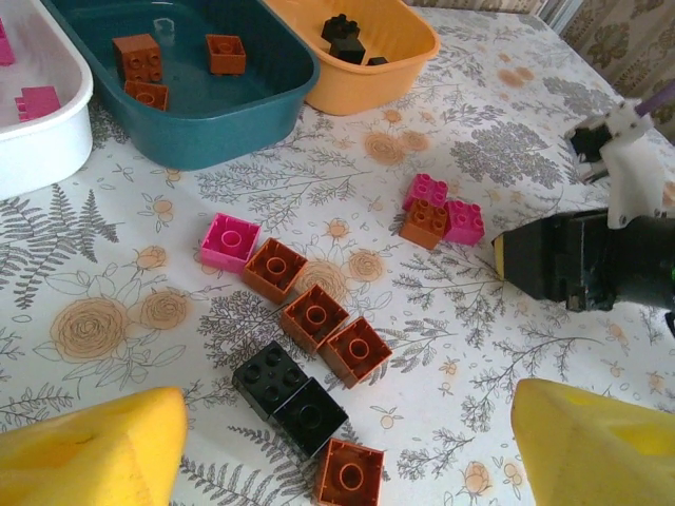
Is the orange lego @ (137, 52) to the left or right of the orange tray @ (394, 34) in the image?
A. right B. left
B
In the photo, does the teal tray @ (222, 118) lie right or left of the orange tray @ (394, 34)?
A. right B. left
B
Toward the orange tray @ (394, 34): does the teal tray @ (222, 118) go closer to the camera or farther from the camera?
A. closer B. farther
B
To drag the pink lego @ (230, 241) across to the orange lego @ (137, 52), does it go up or down in the image?
A. down B. up
B
Quick one: is the pink lego @ (230, 241) farther from the lens than the orange tray @ (394, 34), or closer?
A. farther B. closer
B
Is the width of the pink lego @ (230, 241) over 6cm?
A. Yes B. No
B
Right or left: which way would the pink lego @ (230, 241) need to move to be horizontally centred in the frame?
A. right B. left
A
